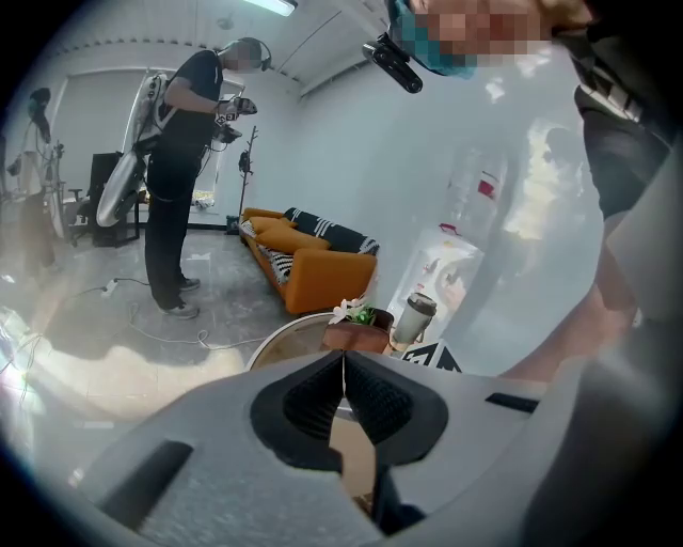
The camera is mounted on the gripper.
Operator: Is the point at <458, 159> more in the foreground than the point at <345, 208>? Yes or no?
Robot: Yes
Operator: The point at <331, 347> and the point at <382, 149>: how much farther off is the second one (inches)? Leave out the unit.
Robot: 29.0
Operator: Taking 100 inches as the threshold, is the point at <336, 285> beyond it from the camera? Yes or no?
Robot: No
